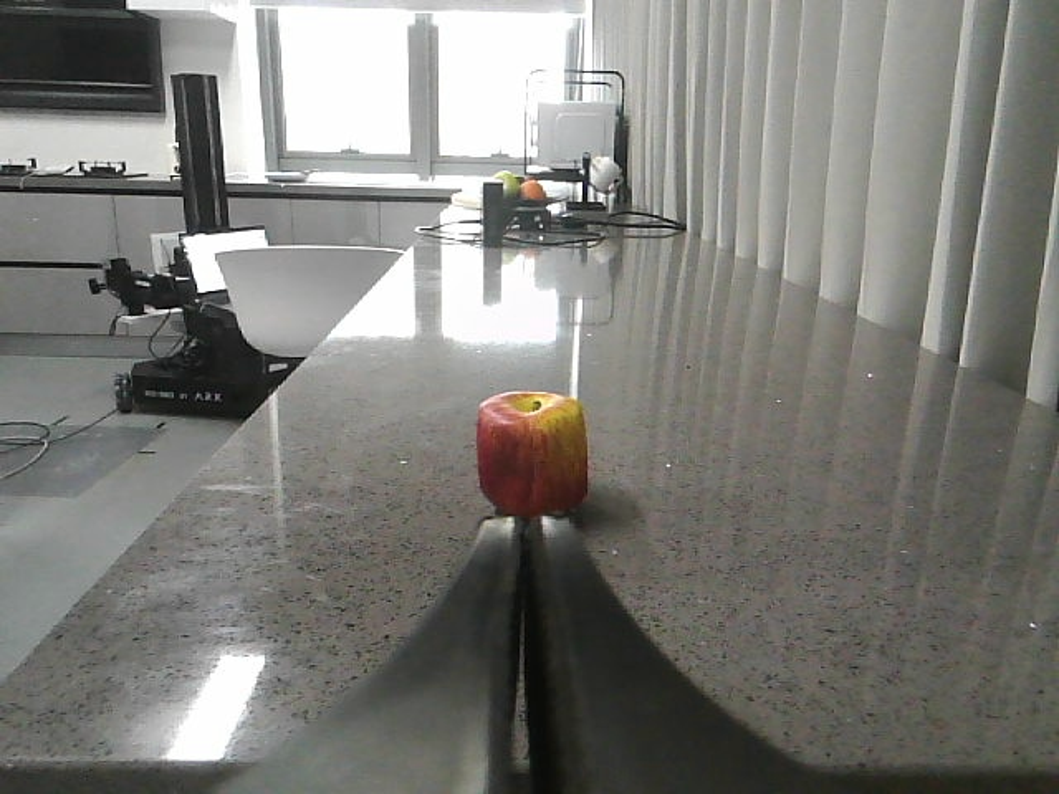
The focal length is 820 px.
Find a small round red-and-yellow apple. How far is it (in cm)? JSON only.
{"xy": [533, 452], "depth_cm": 44.7}
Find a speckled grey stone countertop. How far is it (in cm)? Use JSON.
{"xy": [795, 548], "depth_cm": 44.9}
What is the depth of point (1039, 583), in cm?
41.9
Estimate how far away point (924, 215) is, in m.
0.982
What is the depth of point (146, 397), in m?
3.470
